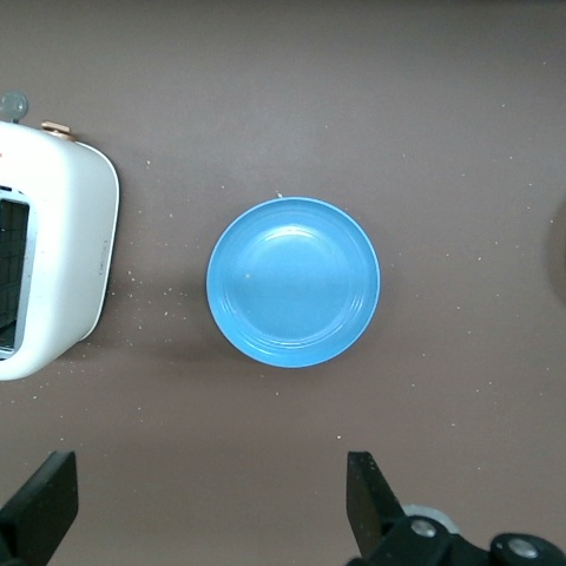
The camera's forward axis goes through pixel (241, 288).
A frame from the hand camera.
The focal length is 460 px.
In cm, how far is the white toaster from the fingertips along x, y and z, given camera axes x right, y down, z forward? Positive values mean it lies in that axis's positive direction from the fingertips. (-14.1, -9.6, 22.0)
